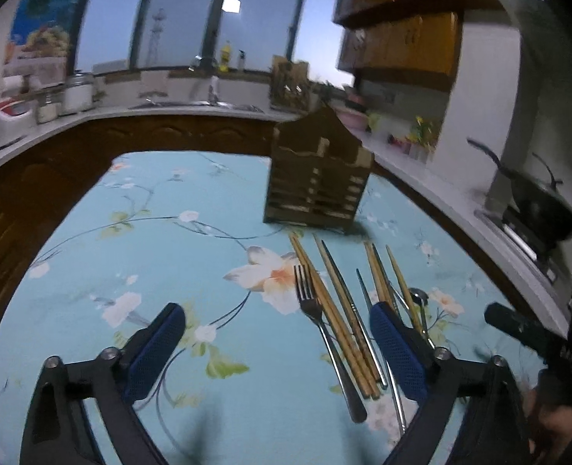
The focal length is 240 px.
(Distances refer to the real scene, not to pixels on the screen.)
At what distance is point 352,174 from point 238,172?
0.28m

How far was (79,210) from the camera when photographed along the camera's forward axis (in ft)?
0.93

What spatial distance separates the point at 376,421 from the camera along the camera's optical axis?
0.14 meters

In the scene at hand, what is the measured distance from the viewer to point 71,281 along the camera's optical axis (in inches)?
7.11

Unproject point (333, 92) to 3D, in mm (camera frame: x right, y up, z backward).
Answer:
(394, 1132, -1675)

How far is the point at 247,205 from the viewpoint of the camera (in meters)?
0.40

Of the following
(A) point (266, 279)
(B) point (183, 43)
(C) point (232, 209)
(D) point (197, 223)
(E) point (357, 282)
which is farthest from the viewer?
(B) point (183, 43)

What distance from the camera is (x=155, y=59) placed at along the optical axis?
4.385 ft

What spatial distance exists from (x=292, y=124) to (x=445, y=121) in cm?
89.5

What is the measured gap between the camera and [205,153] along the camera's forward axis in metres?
0.59

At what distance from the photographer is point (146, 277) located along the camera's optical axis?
0.730 feet

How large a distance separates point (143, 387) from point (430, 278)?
0.39m

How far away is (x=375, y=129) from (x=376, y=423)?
141.7cm

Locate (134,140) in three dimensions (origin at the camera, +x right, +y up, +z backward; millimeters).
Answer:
(-860, 536, -1087)

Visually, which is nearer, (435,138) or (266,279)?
(266,279)

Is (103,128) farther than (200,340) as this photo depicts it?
Yes

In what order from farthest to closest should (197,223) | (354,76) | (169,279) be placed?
(354,76), (197,223), (169,279)

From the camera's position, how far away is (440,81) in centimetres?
82.8

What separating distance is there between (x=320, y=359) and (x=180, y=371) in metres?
0.12

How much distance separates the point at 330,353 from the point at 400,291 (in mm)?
150

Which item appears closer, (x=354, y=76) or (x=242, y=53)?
(x=242, y=53)

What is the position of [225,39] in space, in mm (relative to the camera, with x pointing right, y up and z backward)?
(-465, 1560, -1407)

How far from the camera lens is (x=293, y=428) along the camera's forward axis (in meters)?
0.13
